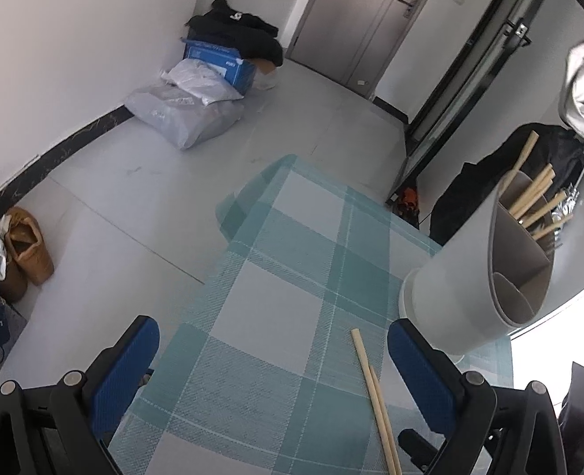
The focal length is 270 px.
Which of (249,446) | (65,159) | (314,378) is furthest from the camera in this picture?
(65,159)

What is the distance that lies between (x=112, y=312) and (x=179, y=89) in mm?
874

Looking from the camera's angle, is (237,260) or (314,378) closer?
(314,378)

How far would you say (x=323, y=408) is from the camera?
6.75 inches

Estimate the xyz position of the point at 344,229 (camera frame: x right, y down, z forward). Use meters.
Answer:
(0.057, -0.008, 0.296)

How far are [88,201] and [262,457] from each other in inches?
31.14

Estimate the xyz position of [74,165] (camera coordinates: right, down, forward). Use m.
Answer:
(-0.710, -0.249, 0.667)

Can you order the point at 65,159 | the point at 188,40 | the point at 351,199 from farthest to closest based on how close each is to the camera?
the point at 188,40
the point at 65,159
the point at 351,199

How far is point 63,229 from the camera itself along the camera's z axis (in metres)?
0.55

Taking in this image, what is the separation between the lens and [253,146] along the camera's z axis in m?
1.05

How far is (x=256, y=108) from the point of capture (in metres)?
1.26

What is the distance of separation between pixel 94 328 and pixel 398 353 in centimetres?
62.1

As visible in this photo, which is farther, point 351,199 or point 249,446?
point 351,199

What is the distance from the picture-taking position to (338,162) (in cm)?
123.8

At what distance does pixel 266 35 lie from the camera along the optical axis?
101.3cm

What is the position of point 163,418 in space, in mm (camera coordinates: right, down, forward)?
(-76, 110, 126)

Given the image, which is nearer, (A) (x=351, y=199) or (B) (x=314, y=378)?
(B) (x=314, y=378)

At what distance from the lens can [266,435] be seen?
145 millimetres

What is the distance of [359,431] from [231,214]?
0.38 m

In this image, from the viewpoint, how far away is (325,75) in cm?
215.7

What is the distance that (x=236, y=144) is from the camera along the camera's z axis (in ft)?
3.34

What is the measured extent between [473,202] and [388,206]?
685 mm

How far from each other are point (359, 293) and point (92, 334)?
1.845 feet
